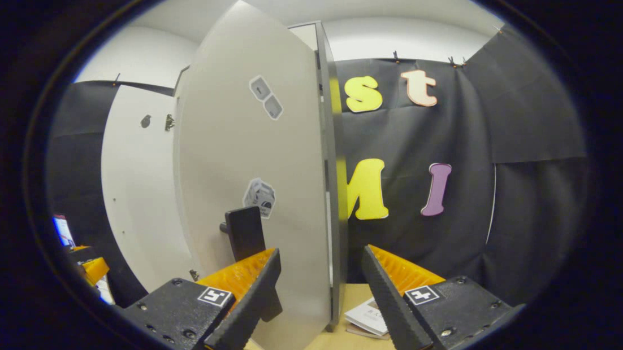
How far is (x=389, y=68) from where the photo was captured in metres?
0.78

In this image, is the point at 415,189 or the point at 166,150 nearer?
the point at 166,150

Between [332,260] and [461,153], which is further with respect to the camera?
[461,153]

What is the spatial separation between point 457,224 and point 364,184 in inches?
22.64

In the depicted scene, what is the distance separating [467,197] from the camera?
64.3 centimetres

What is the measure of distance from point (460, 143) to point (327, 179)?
31.54 inches

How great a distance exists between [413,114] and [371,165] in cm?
36.6

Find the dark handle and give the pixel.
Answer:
[245, 232]

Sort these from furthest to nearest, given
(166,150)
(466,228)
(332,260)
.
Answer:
(466,228) → (166,150) → (332,260)

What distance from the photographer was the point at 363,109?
84.3cm

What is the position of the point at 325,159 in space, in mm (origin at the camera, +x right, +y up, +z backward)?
(25, 30, -309)

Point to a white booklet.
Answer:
(369, 316)

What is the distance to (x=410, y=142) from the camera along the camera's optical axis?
745mm

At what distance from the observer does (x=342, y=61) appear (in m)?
0.88

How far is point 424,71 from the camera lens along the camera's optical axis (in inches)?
27.31

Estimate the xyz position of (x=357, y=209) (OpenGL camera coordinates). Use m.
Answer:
(0.217, -0.186, -0.819)

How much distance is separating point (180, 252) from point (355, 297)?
27.48 inches

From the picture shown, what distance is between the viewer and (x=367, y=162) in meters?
0.82

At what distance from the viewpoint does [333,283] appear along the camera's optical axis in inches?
12.23
